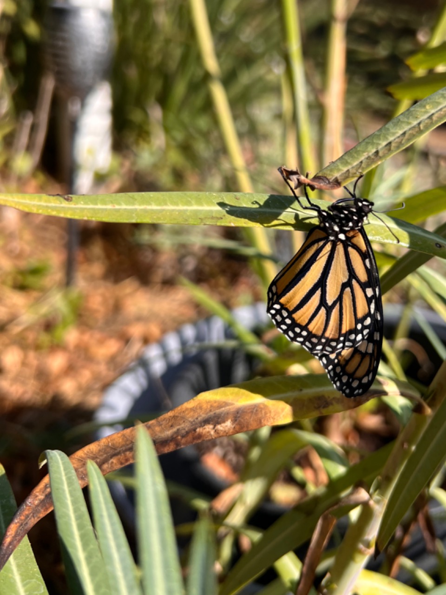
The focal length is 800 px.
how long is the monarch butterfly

64 mm.

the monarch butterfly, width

34 mm.

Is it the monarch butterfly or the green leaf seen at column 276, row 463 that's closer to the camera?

The monarch butterfly.

